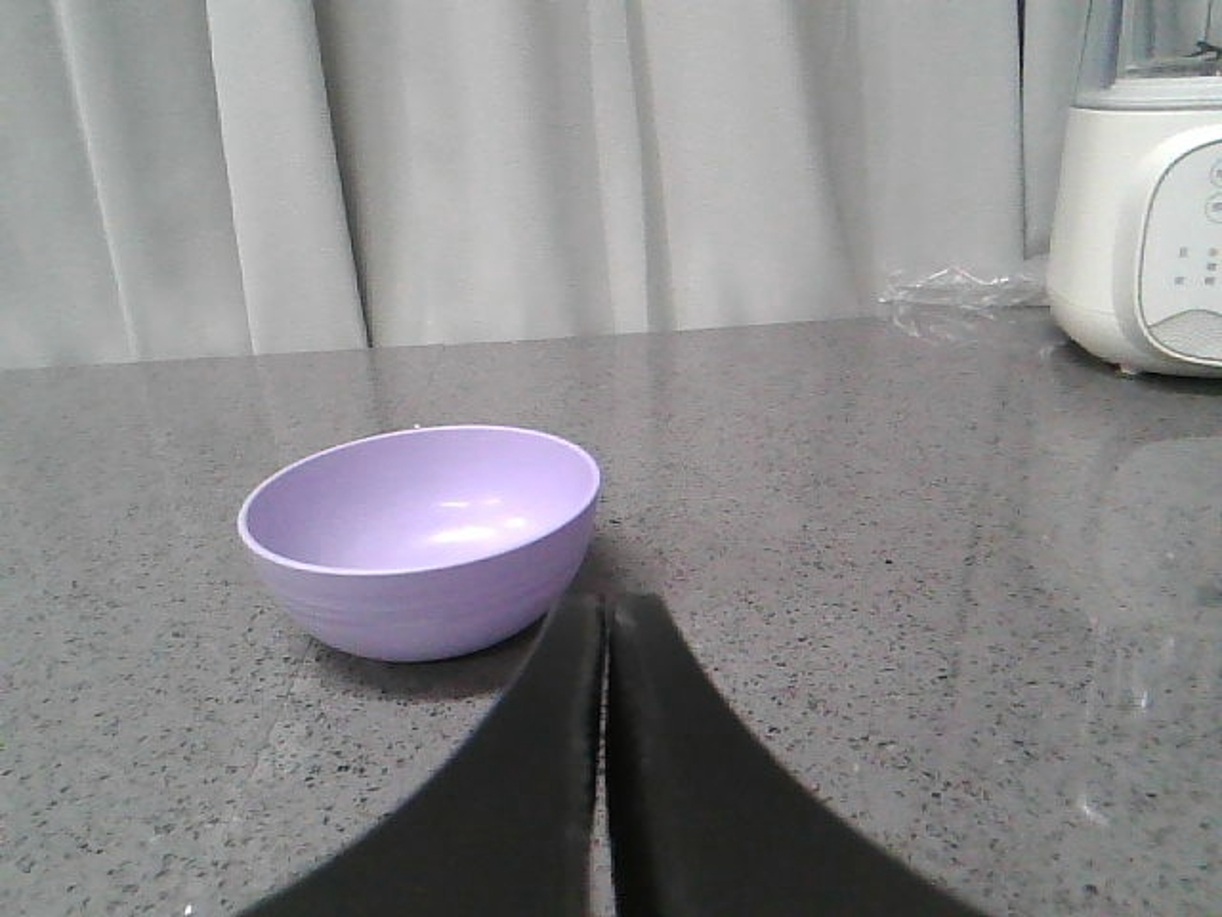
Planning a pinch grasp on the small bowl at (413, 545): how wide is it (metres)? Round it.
about 0.11m
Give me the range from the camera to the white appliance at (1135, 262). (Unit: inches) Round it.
about 22in
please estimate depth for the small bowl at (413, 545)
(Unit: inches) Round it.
about 16in
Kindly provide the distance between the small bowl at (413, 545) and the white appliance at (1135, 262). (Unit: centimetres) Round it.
about 45cm
